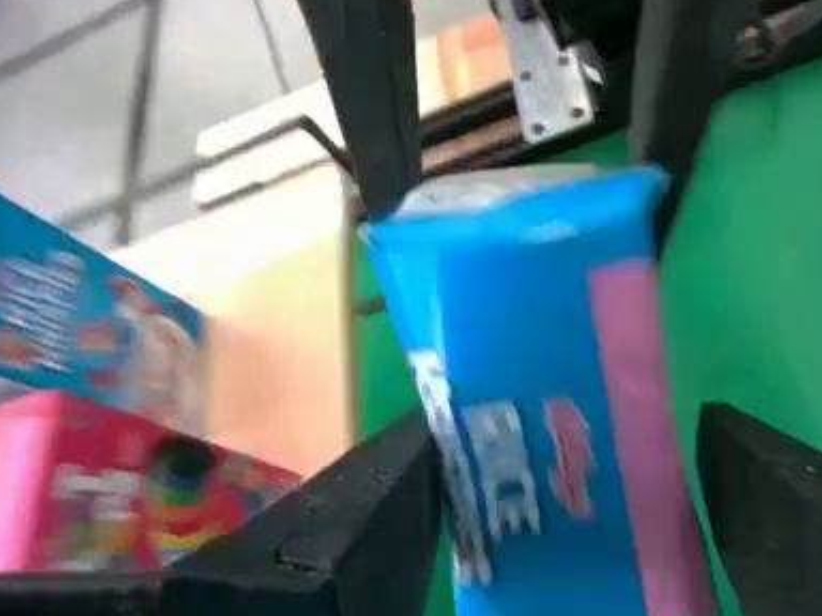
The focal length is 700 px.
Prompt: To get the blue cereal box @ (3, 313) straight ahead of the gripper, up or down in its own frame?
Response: down

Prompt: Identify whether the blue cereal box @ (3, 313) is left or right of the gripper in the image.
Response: left

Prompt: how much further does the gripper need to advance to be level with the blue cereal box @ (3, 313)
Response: about 14.1 cm

